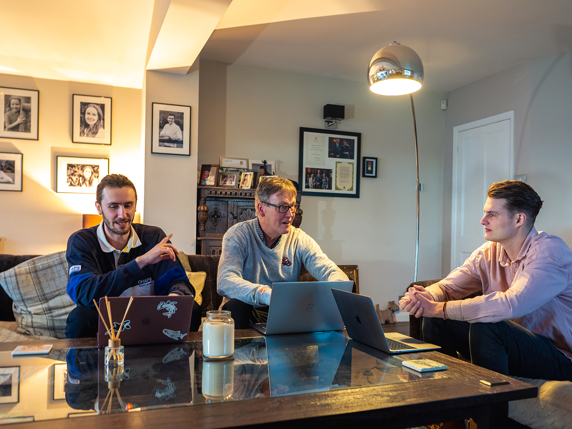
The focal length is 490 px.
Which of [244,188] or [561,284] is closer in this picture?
[561,284]

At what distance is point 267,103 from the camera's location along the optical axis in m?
5.10

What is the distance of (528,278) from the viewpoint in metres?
1.71

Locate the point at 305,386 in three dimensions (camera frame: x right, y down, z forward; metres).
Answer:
(0.05, 0.42, 1.18)

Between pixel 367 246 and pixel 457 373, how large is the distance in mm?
4153

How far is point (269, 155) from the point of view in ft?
16.7

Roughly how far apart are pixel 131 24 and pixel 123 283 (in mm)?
2648

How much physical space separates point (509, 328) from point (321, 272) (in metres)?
1.03

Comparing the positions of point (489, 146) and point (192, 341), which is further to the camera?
point (489, 146)

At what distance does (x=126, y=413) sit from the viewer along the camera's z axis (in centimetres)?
100

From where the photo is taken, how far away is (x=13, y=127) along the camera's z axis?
4.94 m

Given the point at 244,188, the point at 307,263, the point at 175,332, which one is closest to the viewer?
the point at 175,332

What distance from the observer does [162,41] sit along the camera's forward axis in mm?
3508

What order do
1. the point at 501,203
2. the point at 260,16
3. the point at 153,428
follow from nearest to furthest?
the point at 153,428 < the point at 501,203 < the point at 260,16

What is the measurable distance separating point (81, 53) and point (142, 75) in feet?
2.01

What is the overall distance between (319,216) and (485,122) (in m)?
2.03

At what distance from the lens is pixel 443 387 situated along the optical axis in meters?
1.18

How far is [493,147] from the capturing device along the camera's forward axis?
4.89 m

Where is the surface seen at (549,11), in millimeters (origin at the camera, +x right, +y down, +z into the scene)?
(1945, -1503, 3465)

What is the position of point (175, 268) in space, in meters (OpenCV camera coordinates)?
(-0.50, 0.25, 2.28)

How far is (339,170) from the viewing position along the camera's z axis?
5318 millimetres

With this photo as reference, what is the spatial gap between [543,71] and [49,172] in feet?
16.1

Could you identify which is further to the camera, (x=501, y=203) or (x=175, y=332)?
(x=501, y=203)
